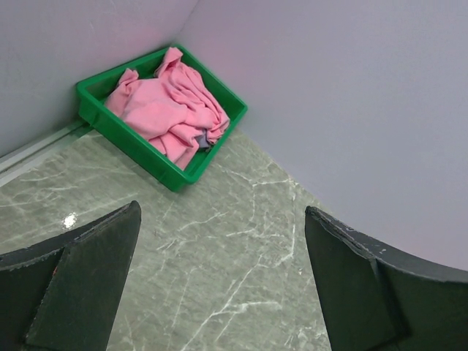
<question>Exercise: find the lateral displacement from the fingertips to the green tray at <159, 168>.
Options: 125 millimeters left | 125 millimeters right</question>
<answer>125 millimeters left</answer>
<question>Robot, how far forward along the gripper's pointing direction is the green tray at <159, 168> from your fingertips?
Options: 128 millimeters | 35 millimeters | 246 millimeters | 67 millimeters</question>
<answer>246 millimeters</answer>
